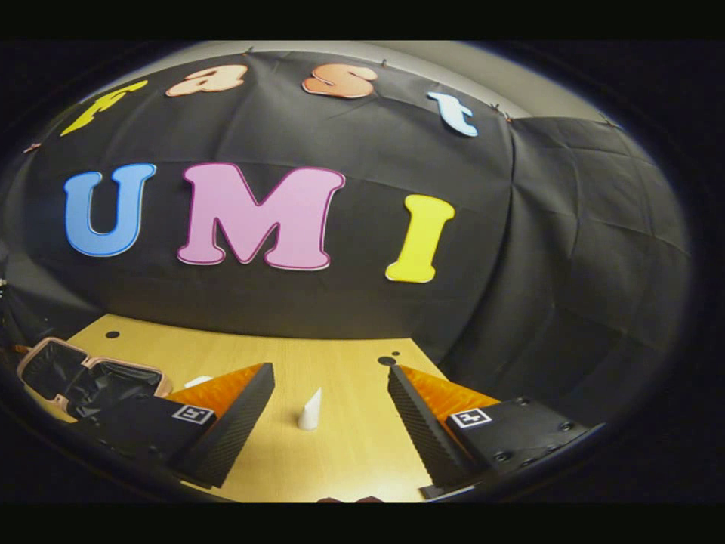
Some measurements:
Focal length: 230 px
depth from camera for the point at (310, 410)
Answer in metres. Tell me briefly.
Somewhere near 0.313 metres.
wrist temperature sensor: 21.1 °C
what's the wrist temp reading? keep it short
21.1 °C
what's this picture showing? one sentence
A gripper with two black and orange fingers is over a light wood table with a small white pointed object, in front of a black cloth with colorful letters on it.
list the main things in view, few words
Gripper fingers, wooden table, white pointed object, colorful letters, black cloth
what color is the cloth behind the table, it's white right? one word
Black
